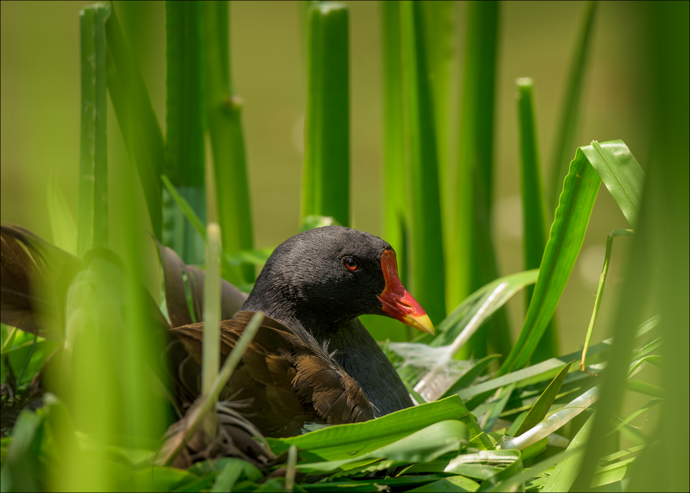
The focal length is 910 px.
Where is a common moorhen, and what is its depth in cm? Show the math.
Pixel: (314, 335)
Opposite edges: (244, 409), (393, 256)
Span in pixels = sqrt((393 - 244)**2 + (409 - 256)**2) = 214 px
True span ~ 10.8 cm
Distance from the camera = focal length * true span / span in pixels = 910 * 10.8 / 214 = 45.9 cm
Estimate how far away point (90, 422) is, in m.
0.310
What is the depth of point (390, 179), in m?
0.603
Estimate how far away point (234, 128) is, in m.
0.583
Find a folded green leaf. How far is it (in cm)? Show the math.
Pixel: (557, 256)
Opposite edges: (517, 368), (586, 157)
Span in pixels = sqrt((586 - 517)**2 + (368 - 157)**2) = 222 px
True span ~ 10.4 cm
Distance from the camera = focal length * true span / span in pixels = 910 * 10.4 / 222 = 42.6 cm
